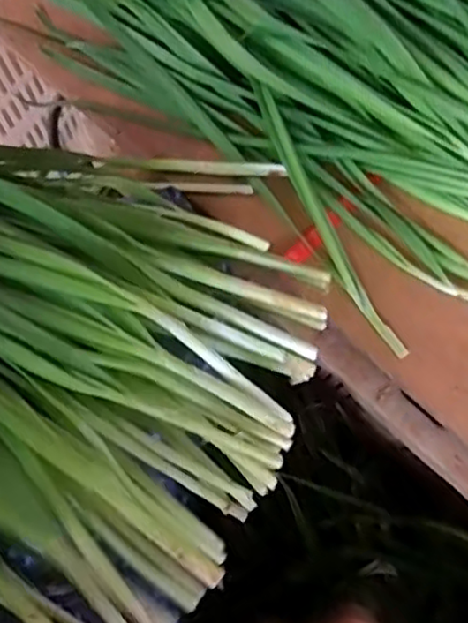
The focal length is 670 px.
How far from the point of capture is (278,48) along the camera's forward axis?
42.1 cm

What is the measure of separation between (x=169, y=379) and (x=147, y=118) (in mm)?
210

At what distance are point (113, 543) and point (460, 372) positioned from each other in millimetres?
228

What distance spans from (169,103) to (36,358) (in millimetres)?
217

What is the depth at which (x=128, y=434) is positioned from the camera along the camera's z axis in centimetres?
32.5

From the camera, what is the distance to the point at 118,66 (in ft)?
1.48

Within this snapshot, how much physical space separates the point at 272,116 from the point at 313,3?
0.07 m

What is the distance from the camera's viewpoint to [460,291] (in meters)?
0.42

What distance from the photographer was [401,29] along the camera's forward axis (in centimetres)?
40.7

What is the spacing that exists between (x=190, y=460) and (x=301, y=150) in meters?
0.21

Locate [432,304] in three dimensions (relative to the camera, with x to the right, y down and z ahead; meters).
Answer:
(0.122, -0.004, 0.418)

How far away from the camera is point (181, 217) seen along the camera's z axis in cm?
37.3

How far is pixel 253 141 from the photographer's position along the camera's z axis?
434 millimetres

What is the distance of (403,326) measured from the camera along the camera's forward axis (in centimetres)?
41.3

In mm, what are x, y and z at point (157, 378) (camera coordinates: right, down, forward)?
(-36, 31, 313)

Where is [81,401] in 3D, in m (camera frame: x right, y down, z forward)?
(-0.074, 0.043, 0.319)

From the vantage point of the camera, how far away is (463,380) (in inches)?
16.12
